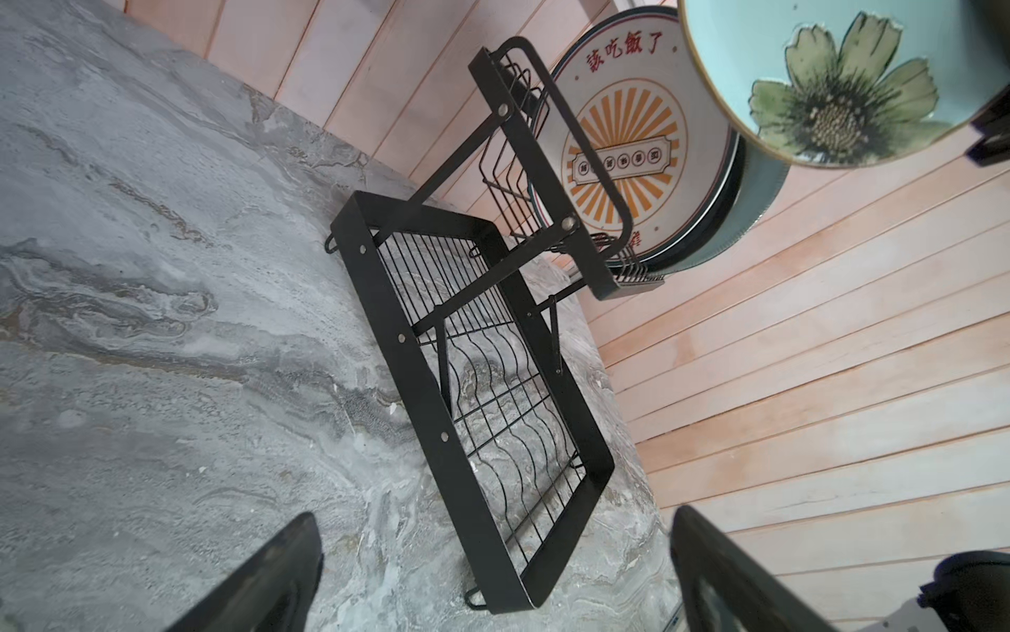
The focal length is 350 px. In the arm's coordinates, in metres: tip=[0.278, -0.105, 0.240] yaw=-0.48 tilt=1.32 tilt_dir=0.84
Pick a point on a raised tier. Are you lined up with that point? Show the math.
Raised tier: pixel (536, 164)
Going straight down, the gripper lands at: (228, 620)
Offset right in the picture ≈ 0.030 m
Offset up in the picture ≈ 0.229 m
Picture right, in the arm's axes = (cos(yaw), sin(yaw)) = (cos(-0.48), sin(-0.48)) = (0.887, -0.462)
Picture up, in the arm's axes = (-sin(yaw), cos(yaw)) = (0.462, 0.887)
Move = offset right × picture right + offset up × picture up = 0.030 × (0.887, -0.462) + 0.229 × (0.462, 0.887) = (0.132, 0.189) m
Goal = tip + move = (0.278, -0.105) + (0.132, 0.189) = (0.410, 0.084) m
Length of the move = √(0.132² + 0.189²) = 0.231 m
Lined up (within 0.02 m)? 0.231 ≥ 0.02, so no
